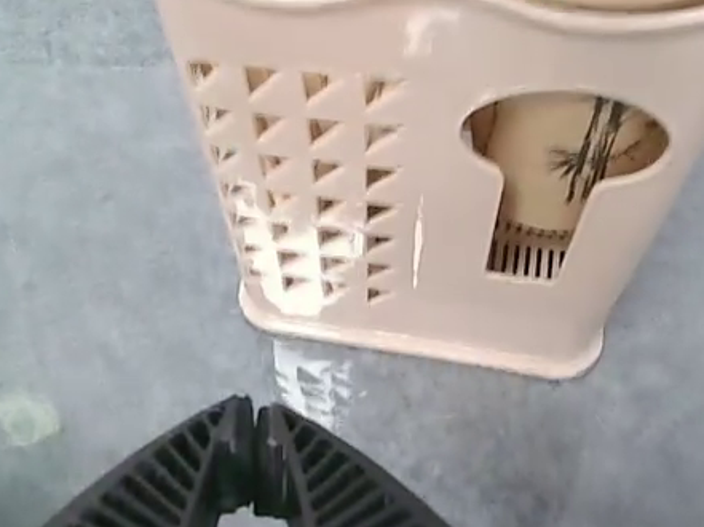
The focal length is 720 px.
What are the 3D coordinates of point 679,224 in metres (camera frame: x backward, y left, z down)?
(-0.312, -0.137, -0.016)

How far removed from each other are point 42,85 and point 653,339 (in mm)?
318

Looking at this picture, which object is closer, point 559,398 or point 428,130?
point 428,130

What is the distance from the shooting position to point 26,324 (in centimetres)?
29.1

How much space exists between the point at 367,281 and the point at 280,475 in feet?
0.442

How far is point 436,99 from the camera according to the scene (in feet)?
0.566

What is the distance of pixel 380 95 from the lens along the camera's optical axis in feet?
0.576

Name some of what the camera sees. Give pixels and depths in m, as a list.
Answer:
- beige basket (423,150): 0.188 m

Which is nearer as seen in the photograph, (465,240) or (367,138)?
(367,138)

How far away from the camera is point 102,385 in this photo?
0.900 feet

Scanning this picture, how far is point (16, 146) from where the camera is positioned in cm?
35.2

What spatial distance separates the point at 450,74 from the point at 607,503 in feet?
0.521

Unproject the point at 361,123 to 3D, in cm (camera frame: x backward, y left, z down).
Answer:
(-18.4, -0.2, -3.5)

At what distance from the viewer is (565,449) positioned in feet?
0.836

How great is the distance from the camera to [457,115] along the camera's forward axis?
6.92 inches

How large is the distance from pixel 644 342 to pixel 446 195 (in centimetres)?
12.5

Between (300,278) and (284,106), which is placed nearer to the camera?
(284,106)

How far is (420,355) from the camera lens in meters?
0.276
